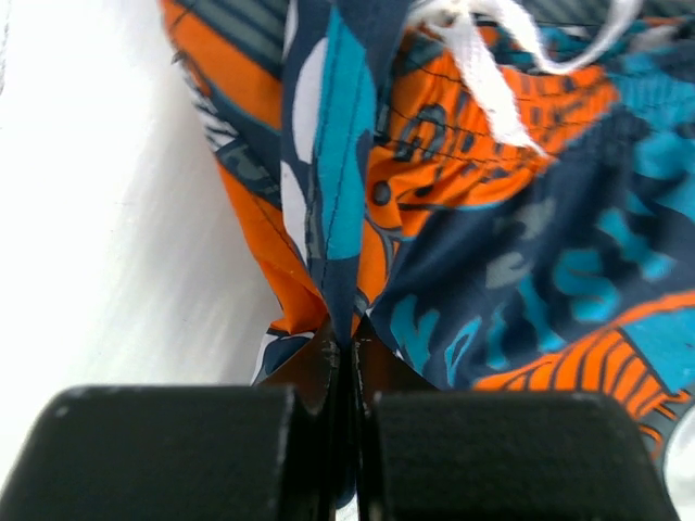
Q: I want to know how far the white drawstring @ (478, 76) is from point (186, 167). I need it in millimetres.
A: 107mm or so.
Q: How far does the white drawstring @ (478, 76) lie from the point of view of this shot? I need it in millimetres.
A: The camera is 142mm from the white drawstring @ (478, 76).
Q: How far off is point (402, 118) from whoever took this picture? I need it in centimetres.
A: 14.1cm, roughly.
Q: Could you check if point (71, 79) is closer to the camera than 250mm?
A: Yep.
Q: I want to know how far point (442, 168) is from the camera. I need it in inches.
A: Point (442, 168) sits about 5.9in away.
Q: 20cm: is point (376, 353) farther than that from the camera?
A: Nope.
